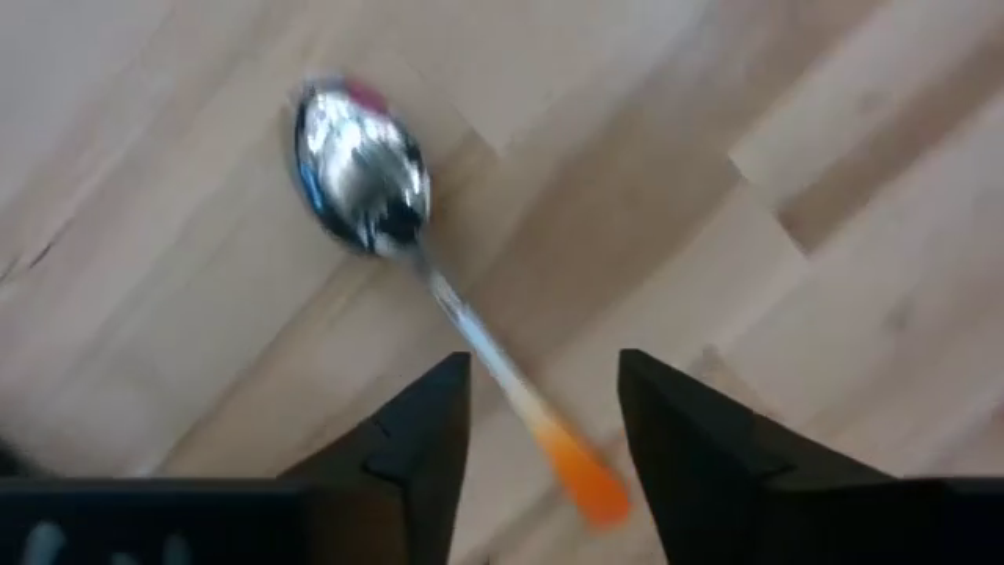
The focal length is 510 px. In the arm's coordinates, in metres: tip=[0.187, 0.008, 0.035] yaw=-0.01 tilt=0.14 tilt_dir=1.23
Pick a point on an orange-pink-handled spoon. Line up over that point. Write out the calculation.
Orange-pink-handled spoon: at (447, 306)
Going straight down, the gripper lands at: (533, 319)
Offset right in the picture ≈ -0.025 m
Offset up in the picture ≈ 0.005 m
Picture right, in the arm's axes = (cos(yaw), sin(yaw)) = (cos(-0.01), sin(-0.01)) = (1.000, -0.010)
Picture up, in the arm's axes = (-sin(yaw), cos(yaw)) = (0.010, 1.000)
Move = offset right × picture right + offset up × picture up = -0.025 × (1.000, -0.010) + 0.005 × (0.010, 1.000) = (-0.025, 0.005) m
Goal = tip + move = (0.187, 0.008) + (-0.025, 0.005) = (0.162, 0.013) m
Distance to move = √((-0.025)² + 0.005²) = 0.025 m
Lined up to begin with (within 0.02 m)? 0.025 ≥ 0.02, so no
